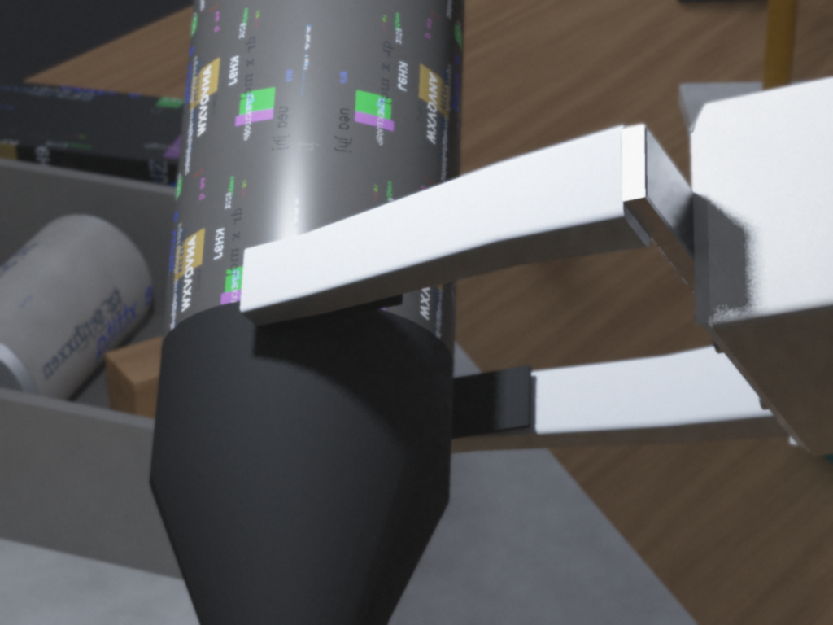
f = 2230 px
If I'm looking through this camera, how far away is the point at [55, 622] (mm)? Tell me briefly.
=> Estimated at 925 mm.
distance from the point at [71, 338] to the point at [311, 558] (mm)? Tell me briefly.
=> Just about 522 mm.
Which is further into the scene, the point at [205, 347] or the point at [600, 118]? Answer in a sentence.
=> It's the point at [600, 118].
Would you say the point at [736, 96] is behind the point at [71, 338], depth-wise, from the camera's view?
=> yes
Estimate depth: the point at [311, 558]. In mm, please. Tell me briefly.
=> Maybe 527 mm.
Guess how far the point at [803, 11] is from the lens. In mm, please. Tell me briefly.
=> About 1480 mm from the camera.
